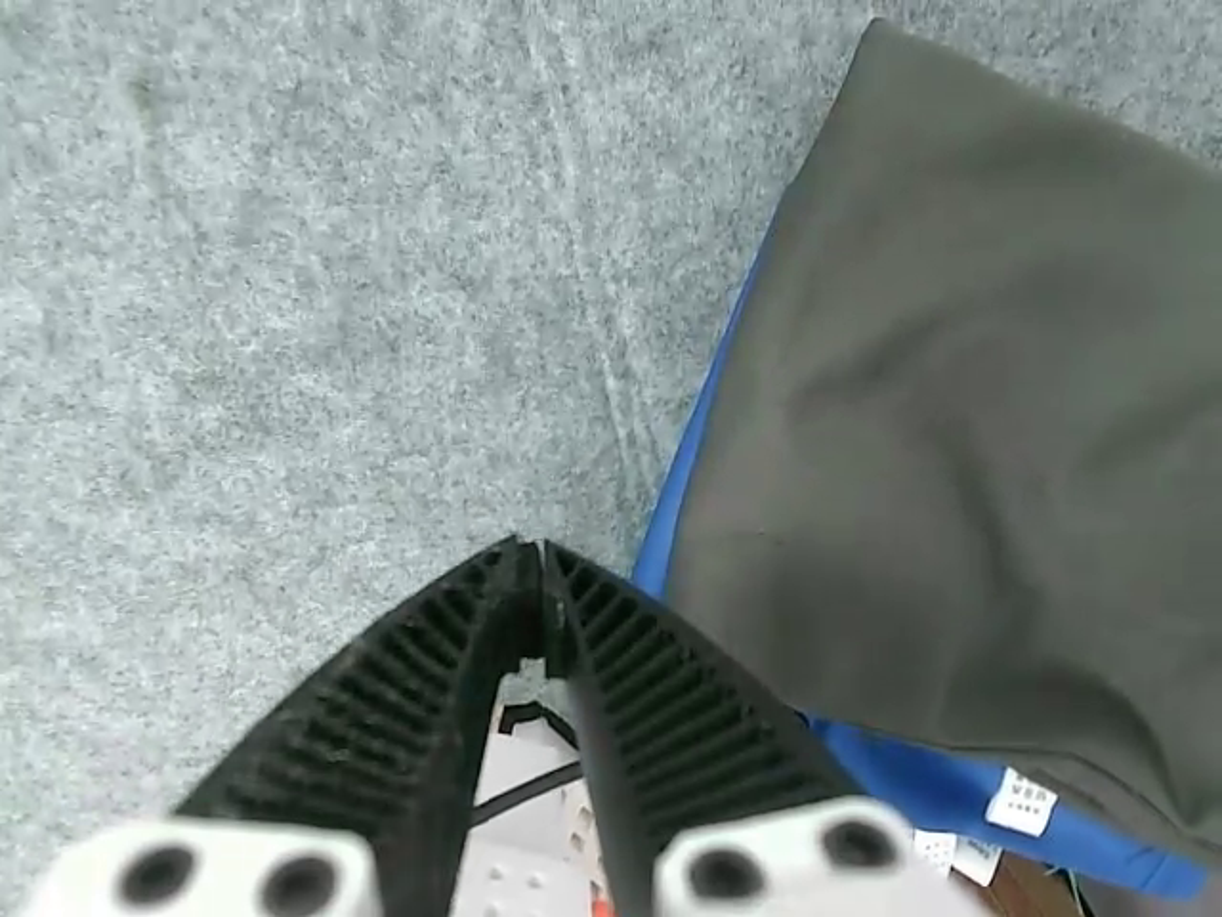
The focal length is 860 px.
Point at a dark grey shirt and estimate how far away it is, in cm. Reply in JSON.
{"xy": [955, 423], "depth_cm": 19.1}
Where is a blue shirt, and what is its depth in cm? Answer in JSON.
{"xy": [917, 767], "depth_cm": 21.9}
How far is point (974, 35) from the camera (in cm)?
21.5
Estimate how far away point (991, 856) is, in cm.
23.6
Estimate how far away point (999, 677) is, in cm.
19.2
